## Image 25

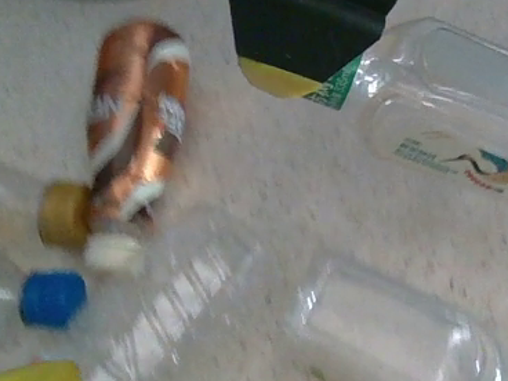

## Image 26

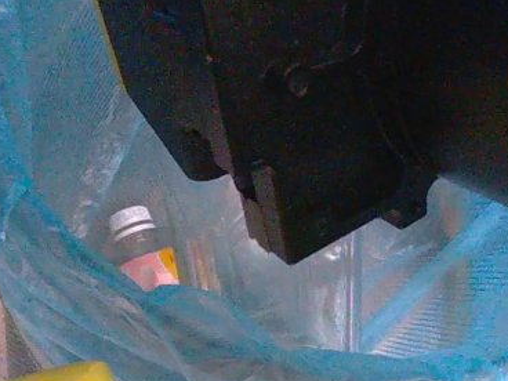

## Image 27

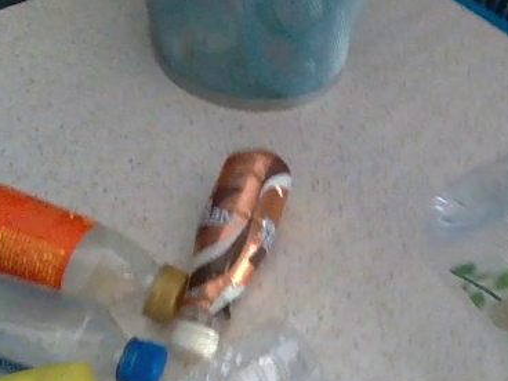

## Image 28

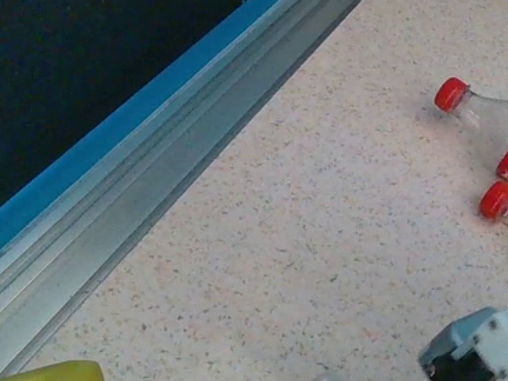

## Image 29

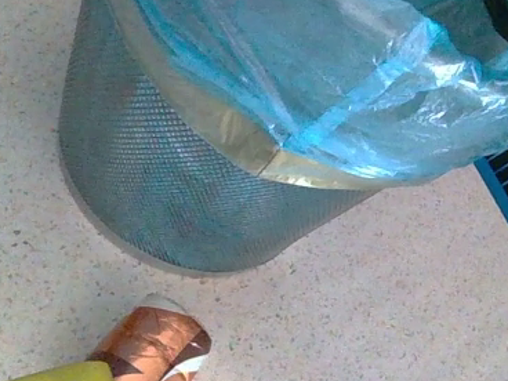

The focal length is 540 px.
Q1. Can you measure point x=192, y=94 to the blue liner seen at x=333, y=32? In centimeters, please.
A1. around 7.4 centimetres

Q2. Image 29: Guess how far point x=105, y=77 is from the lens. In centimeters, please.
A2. around 27.7 centimetres

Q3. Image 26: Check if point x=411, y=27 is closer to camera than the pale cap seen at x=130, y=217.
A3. yes

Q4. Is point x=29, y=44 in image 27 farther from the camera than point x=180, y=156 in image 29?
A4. yes

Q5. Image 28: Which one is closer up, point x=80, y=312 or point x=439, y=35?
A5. point x=80, y=312

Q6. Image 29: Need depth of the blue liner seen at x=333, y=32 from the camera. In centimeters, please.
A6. around 16.8 centimetres

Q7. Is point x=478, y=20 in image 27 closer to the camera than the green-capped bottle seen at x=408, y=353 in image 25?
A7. no

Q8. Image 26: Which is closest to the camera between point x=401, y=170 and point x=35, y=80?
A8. point x=401, y=170

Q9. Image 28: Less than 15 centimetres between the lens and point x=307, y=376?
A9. no

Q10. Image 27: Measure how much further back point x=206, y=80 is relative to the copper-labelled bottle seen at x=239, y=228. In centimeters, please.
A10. around 13.4 centimetres

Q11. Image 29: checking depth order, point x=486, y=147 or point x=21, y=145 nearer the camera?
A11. point x=486, y=147

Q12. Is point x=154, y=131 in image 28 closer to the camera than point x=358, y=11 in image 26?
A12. no

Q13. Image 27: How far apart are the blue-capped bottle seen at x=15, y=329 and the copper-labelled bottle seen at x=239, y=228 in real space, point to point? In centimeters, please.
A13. around 15.5 centimetres

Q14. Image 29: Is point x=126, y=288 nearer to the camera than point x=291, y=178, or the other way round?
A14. point x=291, y=178

